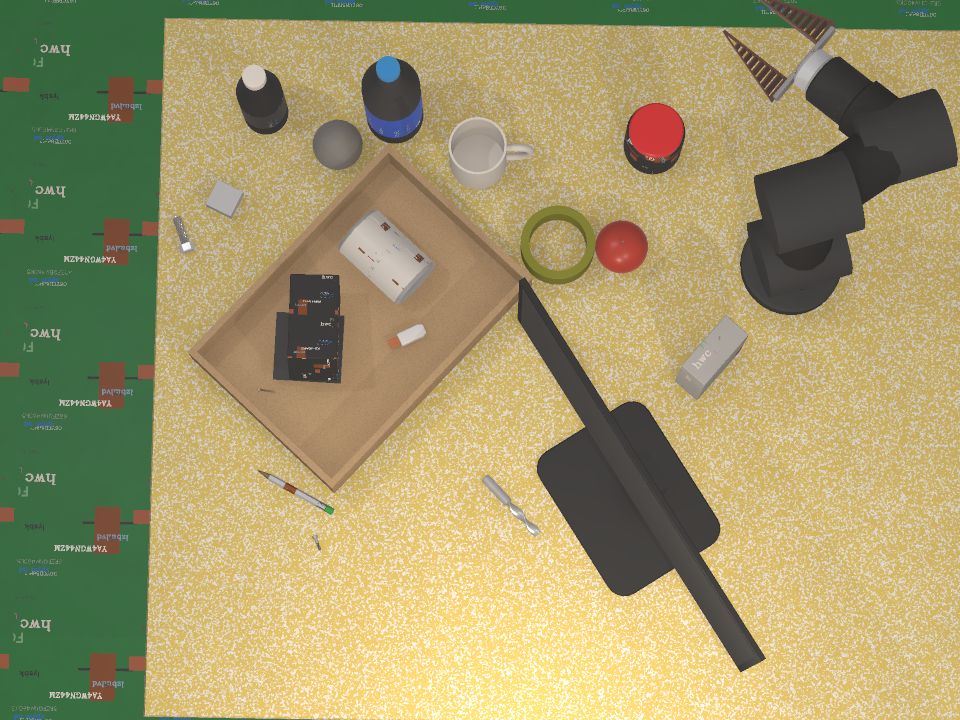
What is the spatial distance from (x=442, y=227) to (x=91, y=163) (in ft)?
3.564

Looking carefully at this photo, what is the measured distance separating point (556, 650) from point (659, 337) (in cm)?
43.6

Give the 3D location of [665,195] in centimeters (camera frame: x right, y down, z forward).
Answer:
(24.7, -21.9, 452.6)

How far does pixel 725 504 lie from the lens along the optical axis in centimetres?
447.2

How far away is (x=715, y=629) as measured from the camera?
4331mm

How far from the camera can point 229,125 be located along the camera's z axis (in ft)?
14.896

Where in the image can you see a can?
(386, 256)

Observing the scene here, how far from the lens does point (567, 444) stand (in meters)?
4.473

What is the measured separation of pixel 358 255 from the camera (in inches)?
175.21

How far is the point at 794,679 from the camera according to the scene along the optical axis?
4.442 metres

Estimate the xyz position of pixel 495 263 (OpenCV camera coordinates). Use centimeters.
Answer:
(2.1, -12.8, 451.2)

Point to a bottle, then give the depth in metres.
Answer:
(392, 100), 4.323 metres

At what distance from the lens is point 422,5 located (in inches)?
215.06

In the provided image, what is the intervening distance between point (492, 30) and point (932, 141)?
2.261 feet

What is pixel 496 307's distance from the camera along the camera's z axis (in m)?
4.432

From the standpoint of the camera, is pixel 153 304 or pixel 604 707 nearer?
pixel 604 707

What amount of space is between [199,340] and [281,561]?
0.311m

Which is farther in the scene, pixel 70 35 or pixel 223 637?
pixel 70 35

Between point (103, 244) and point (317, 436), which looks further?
point (103, 244)
